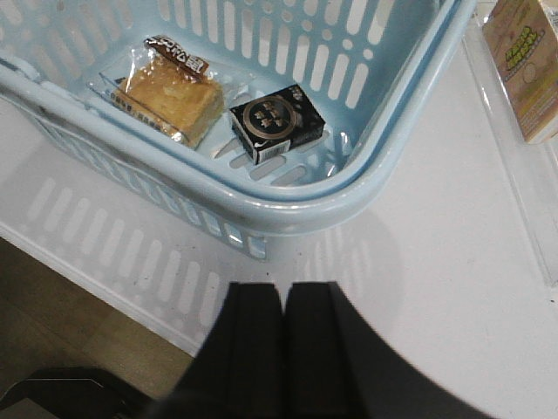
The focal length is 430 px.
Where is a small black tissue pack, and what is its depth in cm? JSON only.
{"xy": [276, 122], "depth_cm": 39.7}
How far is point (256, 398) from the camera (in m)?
0.072
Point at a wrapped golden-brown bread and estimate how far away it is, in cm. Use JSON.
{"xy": [170, 98], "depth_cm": 37.4}
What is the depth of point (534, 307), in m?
0.364
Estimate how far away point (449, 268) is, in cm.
37.5
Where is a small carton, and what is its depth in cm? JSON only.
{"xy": [523, 65], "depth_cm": 42.3}
